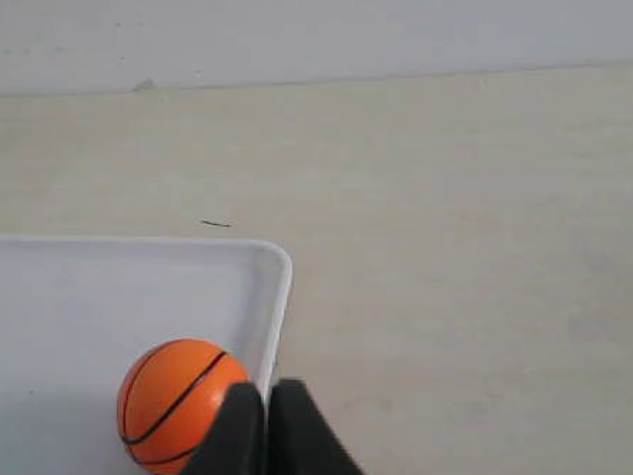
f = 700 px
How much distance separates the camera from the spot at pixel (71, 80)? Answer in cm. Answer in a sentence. The spot at pixel (71, 80) lies at roughly 68.6 cm from the camera.
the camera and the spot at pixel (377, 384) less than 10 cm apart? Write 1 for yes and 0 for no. 0
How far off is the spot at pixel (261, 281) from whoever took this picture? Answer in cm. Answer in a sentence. In camera coordinates, the spot at pixel (261, 281) has a depth of 42.4 cm.
